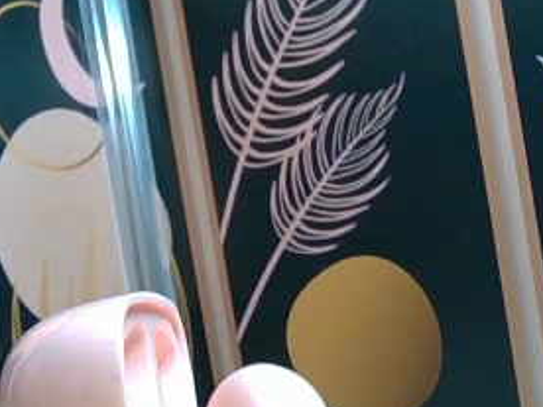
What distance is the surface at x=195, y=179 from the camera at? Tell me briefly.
The distance between the lens and the surface at x=195, y=179 is 0.916 metres.

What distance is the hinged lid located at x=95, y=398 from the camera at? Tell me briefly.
The distance between the lens and the hinged lid located at x=95, y=398 is 0.072 metres.

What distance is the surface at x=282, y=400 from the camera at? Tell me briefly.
The distance between the lens and the surface at x=282, y=400 is 0.071 metres.

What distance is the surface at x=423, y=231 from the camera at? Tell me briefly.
The distance between the lens and the surface at x=423, y=231 is 0.786 metres.

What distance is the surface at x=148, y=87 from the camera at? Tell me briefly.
The distance between the lens and the surface at x=148, y=87 is 0.942 metres.

